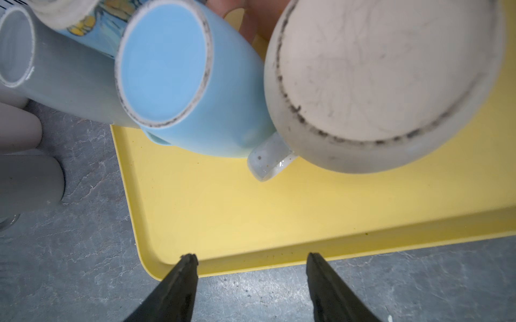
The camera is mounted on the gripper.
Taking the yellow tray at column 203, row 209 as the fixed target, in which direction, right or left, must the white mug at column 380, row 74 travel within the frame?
left
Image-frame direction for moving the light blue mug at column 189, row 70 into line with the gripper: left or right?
right
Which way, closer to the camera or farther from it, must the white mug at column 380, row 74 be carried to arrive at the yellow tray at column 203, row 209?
farther
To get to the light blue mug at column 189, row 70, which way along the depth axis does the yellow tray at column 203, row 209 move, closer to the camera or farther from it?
closer
